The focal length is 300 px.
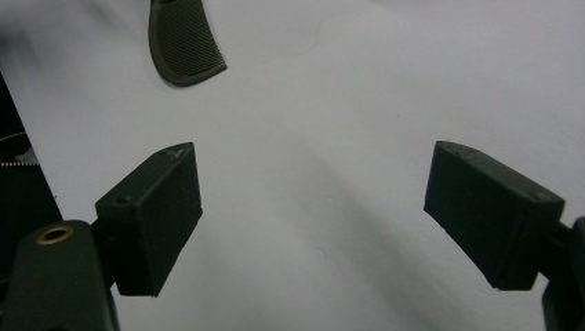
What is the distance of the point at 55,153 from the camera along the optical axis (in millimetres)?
216

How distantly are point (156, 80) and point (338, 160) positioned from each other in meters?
0.159

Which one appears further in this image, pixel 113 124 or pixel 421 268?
pixel 113 124

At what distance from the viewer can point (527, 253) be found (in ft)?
0.225

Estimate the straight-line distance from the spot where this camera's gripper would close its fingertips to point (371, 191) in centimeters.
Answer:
5.2

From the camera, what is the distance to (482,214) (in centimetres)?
7.7

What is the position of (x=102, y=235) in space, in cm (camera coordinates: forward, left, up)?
(6.9, 4.4, -1.6)

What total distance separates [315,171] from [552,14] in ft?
0.578

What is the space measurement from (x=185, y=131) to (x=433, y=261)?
0.163m

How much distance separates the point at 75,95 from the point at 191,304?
0.673 feet

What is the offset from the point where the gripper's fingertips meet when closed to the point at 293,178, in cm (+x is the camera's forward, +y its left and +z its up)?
(5.4, 0.8, -0.1)

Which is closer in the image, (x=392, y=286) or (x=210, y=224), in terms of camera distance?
(x=392, y=286)

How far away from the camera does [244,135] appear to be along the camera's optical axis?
18.7 cm

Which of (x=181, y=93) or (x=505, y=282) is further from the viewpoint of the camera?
(x=181, y=93)

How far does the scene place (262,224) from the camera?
157 millimetres

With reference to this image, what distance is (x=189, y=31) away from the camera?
0.243 m

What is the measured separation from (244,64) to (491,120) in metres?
0.161

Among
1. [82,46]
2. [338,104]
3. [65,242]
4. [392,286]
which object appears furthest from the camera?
[82,46]

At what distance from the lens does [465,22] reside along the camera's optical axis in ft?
0.638

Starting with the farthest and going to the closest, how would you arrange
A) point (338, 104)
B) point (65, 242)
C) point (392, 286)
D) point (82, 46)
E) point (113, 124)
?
point (82, 46)
point (113, 124)
point (338, 104)
point (392, 286)
point (65, 242)

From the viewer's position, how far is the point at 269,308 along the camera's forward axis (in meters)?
0.137

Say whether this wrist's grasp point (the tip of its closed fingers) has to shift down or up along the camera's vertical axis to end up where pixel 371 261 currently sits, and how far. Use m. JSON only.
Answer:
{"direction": "down", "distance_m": 0.037}

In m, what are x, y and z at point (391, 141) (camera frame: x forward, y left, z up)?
(0.164, -0.054, 0.013)

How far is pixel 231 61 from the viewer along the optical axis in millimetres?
224

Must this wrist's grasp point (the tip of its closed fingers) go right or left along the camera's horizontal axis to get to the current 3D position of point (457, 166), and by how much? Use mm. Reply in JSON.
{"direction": "right", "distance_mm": 38}

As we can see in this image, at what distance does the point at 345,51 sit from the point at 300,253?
0.451ft

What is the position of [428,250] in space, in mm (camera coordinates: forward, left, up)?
(134, -61, -38)
